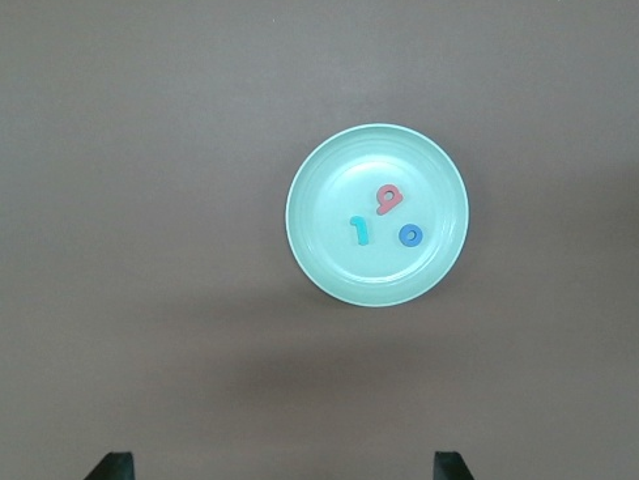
1. What's the range from the camera to the spot at pixel (x=234, y=13)? I need it in inches. Leave out the unit.
21.6
2. What distance is there between the green plate seen at (x=340, y=272) and the spot at pixel (x=561, y=64)? I need it in inches. Leave out the unit.
12.9
3. From the camera, how far is the green plate seen at (x=340, y=272)? I need it in inches. Leave out the unit.
22.5
4. Estimate how far from the lens the spot at pixel (x=561, y=64) is. I need it in inches. Leave out the unit.
21.9
5. Check whether the distance from the camera to the spot at pixel (x=541, y=274) is below 30 inches. Yes or no?
Yes.
6. What depth would a depth sensor at the camera report for the spot at pixel (x=122, y=52)? I need it in inches. Leave out the unit.
21.7
7. Give me the direct distance from the spot at pixel (x=316, y=369) to the spot at pixel (x=318, y=39). I need it in inches. Leave out the unit.
14.5
